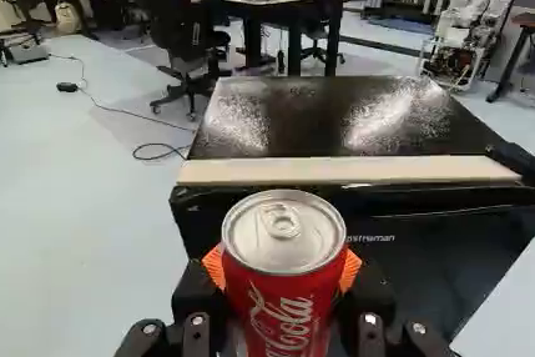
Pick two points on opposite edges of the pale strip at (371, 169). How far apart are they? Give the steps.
Real size ≈ 41.9 cm
Opposite edges: (181, 171), (506, 168)
Apparent size = sqrt((506 - 181)^2 + (171 - 168)^2) = 325 px
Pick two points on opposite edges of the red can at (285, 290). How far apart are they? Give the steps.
Real size ≈ 5.1 cm
Opposite edges: (226, 290), (337, 290)
Apparent size = 337 - 226 = 111 px
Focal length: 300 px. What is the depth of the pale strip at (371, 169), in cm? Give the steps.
Depth = focal length * real size / apparent size = 300 * 41.9 / 325 = 38.7 cm
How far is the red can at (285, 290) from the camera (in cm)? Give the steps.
Depth = focal length * real size / apparent size = 300 * 5.1 / 111 = 13.8 cm
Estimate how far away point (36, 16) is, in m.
4.674
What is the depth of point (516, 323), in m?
1.064
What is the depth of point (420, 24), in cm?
511.6
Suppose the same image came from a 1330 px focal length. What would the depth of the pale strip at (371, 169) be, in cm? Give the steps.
Depth = focal length * real size / apparent size = 1330 * 41.9 / 325 = 171.5 cm
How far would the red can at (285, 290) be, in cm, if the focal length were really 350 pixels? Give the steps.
Depth = focal length * real size / apparent size = 350 * 5.1 / 111 = 16.1 cm
